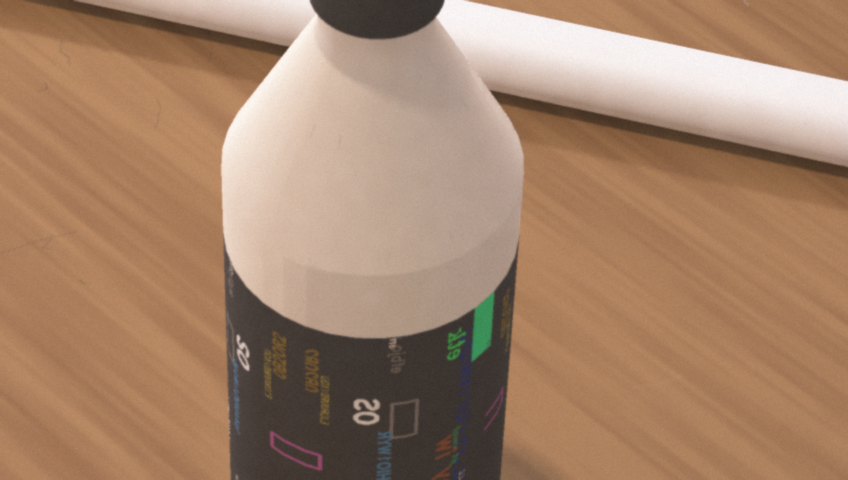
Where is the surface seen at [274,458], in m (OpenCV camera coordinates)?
(-0.036, 0.053, 0.739)

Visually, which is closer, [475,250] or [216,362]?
[475,250]

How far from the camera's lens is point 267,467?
29.30 inches

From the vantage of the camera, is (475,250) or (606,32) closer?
(475,250)

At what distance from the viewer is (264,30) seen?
92.7 cm

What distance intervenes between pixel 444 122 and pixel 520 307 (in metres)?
0.210

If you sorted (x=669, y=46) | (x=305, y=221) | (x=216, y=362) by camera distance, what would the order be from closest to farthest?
(x=305, y=221), (x=216, y=362), (x=669, y=46)

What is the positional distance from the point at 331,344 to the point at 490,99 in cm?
6.7

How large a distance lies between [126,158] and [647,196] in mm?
155

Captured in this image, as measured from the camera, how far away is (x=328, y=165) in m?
0.669

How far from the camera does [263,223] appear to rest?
68.2 cm

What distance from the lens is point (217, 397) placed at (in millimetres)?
848

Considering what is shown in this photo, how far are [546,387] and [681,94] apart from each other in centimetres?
10.7

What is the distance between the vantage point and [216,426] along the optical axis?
84.1cm

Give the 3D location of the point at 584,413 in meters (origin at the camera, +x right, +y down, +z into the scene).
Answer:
(0.045, 0.048, 0.848)

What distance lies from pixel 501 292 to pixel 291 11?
23.6cm

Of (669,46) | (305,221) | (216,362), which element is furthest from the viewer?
(669,46)

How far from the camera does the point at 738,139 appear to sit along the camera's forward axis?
0.908 meters

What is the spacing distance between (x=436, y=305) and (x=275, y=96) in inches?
2.36

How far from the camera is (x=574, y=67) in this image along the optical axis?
2.979 ft

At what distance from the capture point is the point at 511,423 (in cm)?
84.5

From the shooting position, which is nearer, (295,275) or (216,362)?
(295,275)

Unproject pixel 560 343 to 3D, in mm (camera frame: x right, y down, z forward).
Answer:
(39, 29, 865)
